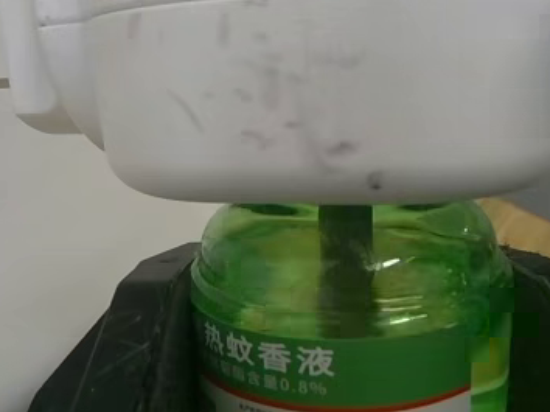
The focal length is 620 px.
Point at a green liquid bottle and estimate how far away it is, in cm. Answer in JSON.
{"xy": [353, 378], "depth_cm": 6.6}
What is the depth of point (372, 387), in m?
0.066
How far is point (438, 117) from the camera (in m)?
0.055
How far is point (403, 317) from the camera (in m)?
0.066
